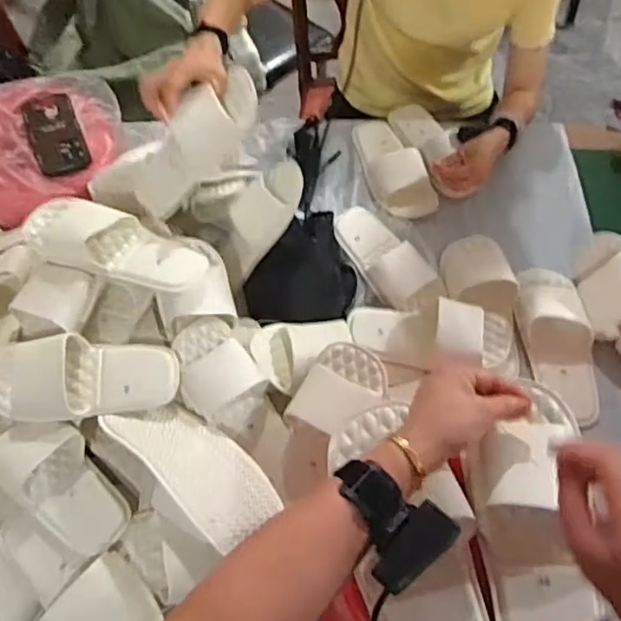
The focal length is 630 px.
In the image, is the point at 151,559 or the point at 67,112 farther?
the point at 67,112

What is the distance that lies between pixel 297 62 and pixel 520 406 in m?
1.264

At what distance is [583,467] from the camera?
46.0 centimetres

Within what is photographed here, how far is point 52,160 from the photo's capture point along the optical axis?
989 millimetres

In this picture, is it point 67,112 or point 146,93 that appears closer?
point 146,93

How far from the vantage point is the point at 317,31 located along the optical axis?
1663mm

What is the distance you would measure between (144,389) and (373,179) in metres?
0.530

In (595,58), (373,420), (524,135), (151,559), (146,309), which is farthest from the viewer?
(595,58)

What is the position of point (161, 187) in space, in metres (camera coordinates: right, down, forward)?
(-0.200, -0.165, 0.846)

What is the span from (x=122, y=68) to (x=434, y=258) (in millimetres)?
743

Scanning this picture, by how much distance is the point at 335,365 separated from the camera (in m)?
0.821

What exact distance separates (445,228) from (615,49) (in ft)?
5.487

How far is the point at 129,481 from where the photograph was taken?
78.0 centimetres

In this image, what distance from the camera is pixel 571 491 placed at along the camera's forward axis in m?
0.459

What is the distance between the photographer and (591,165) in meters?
1.101

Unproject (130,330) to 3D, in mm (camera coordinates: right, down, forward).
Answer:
(-235, 27, 822)

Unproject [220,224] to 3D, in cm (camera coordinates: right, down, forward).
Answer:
(-14.6, -14.0, 102.3)

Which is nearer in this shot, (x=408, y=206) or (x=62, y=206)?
(x=62, y=206)

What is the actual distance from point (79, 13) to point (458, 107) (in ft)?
3.054

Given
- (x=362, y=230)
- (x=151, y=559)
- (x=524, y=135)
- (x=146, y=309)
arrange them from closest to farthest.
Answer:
(x=151, y=559)
(x=146, y=309)
(x=362, y=230)
(x=524, y=135)

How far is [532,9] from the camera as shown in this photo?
3.463 ft

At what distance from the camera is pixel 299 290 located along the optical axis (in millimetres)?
968

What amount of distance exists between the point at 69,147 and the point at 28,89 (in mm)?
148
